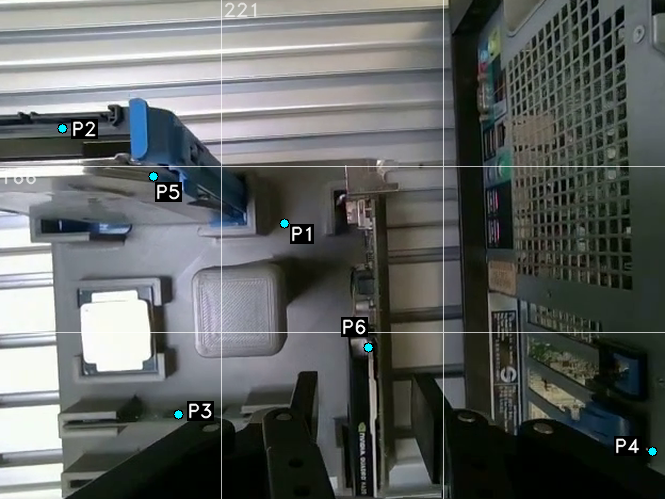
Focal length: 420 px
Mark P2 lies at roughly 122 millimetres from the camera.
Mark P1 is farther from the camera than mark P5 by 137 millimetres.
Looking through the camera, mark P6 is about 198 millimetres away.
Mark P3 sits 262 millimetres from the camera.
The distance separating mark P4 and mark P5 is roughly 179 millimetres.
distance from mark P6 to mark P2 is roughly 147 millimetres
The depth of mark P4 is 126 millimetres.
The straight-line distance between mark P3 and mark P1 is 138 millimetres.
